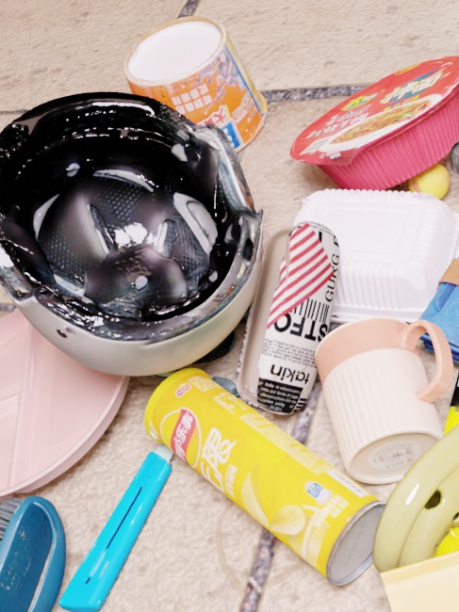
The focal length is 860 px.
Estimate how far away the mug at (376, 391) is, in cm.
66.8
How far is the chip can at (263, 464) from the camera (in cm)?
67.5
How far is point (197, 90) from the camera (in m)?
0.93
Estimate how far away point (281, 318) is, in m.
0.70
